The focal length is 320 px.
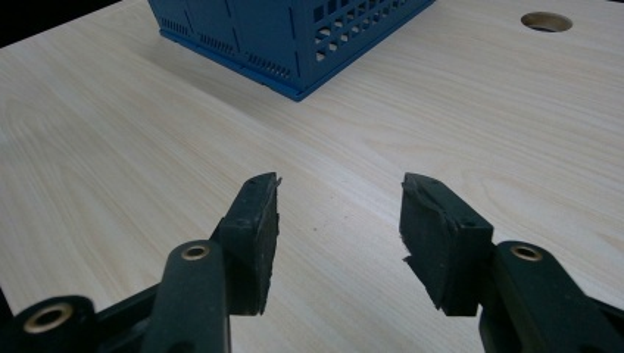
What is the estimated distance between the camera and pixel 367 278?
183 mm

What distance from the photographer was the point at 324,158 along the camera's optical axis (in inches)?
9.71

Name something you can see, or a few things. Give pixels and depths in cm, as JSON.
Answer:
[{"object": "tabletop", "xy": [149, 147], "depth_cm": 27.3}]

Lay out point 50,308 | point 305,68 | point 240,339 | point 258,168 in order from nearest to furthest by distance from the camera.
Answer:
1. point 50,308
2. point 240,339
3. point 258,168
4. point 305,68

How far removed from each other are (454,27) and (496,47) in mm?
58

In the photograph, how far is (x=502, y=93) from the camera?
0.279 meters

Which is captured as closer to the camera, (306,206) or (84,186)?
(306,206)

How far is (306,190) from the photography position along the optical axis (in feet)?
0.750

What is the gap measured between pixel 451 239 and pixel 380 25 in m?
0.321

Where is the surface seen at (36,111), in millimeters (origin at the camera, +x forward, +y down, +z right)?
(324, -66, -282)

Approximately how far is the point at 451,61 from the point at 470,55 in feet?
0.074

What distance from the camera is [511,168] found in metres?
0.224

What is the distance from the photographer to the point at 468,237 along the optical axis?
69 mm

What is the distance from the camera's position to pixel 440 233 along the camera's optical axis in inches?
2.93

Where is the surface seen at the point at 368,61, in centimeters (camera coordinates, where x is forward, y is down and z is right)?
(32.9, -11.8, 5.9)

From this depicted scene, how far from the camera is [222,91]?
0.317 m

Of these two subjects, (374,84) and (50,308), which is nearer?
(50,308)

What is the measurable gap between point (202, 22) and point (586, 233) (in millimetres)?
368
